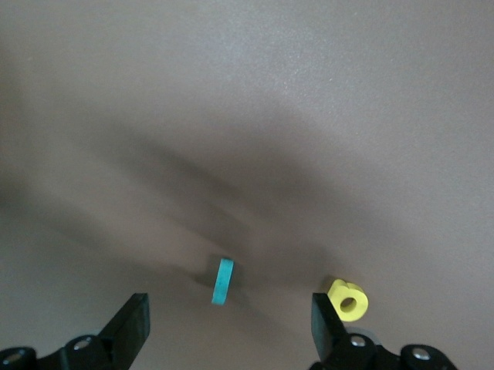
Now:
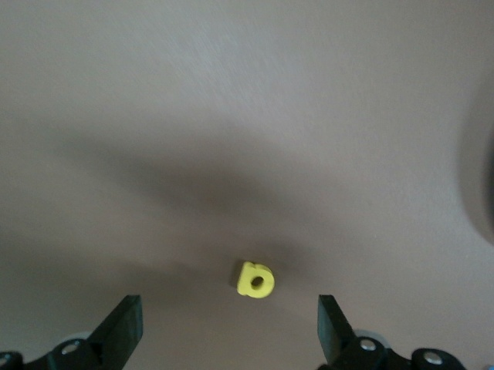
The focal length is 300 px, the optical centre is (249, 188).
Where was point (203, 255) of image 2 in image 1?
[288, 266]
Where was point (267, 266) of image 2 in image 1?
[359, 285]
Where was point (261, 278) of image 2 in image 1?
[352, 299]
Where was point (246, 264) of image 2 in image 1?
[338, 282]
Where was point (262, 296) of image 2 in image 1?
[353, 319]
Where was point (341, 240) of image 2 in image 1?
[454, 266]
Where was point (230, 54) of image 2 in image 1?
[355, 30]
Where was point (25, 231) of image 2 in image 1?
[99, 221]
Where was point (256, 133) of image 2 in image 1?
[372, 130]
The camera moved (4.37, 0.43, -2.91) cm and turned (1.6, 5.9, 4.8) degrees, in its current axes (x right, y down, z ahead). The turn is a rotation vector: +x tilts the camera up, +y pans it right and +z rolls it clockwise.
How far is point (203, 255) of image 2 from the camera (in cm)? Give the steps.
In image 1: (288, 266)
Lens distortion: small
Without the rotation = (288, 266) rotated by (-1.6, -5.9, -4.8) degrees = (264, 272)
Shift in x = 264 - 203 = 61 px
Pixels from centre = 264 - 249 = 15 px
Depth = (focal length · move right - pixels from centre · move ahead) / shift = (300 · 4.37 - 15 · (-2.91)) / 61 = (1311 - (-43.65)) / 61 = 1354.65 / 61 = 22.2 cm
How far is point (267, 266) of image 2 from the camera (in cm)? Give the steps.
In image 1: (359, 285)
Lens distortion: small
Without the rotation = (359, 285) rotated by (-1.6, -5.9, -4.8) degrees = (334, 283)
Shift in x = 334 - 267 = 67 px
Pixels from centre = 334 - 249 = 85 px
Depth = (focal length · move right - pixels from centre · move ahead) / shift = (300 · 4.37 - 85 · (-2.91)) / 67 = (1311 - (-247.35)) / 67 = 1558.35 / 67 = 23.3 cm
